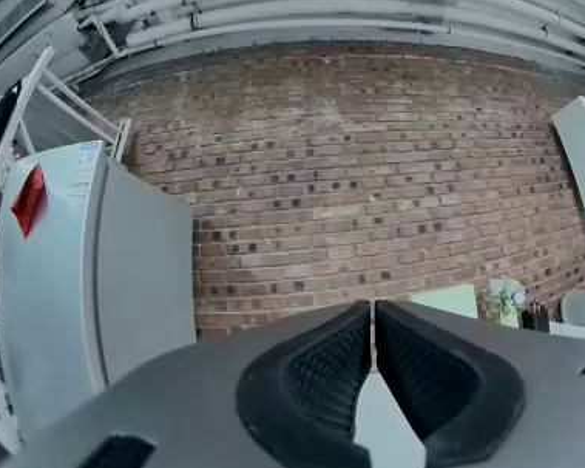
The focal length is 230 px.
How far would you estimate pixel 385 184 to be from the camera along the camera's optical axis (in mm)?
970

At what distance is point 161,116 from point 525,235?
2.09m

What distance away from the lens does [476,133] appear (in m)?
0.91

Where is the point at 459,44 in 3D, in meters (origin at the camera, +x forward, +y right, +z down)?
(0.967, 1.057, -1.287)

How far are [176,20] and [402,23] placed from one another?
4.260 ft

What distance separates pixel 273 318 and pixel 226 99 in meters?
1.11

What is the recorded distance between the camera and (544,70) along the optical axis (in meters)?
0.83

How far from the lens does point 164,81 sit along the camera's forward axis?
1275 millimetres

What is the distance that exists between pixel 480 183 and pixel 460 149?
0.689ft

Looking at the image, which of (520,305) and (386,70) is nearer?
(520,305)

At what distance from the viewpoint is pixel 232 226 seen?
106.8 centimetres

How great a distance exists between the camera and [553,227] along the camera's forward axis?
2.508 feet

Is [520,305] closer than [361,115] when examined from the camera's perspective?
Yes

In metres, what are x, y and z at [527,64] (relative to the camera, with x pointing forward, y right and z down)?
(0.865, 1.711, -1.268)

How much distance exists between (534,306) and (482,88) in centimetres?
129.4

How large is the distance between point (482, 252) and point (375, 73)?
1.13 metres

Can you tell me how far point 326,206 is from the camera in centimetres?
100.6

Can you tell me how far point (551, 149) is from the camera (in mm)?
793

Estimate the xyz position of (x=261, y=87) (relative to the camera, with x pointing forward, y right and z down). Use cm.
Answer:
(114.5, -20.7, -77.7)

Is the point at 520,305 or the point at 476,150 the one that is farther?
the point at 476,150

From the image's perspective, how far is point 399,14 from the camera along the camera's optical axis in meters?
0.86
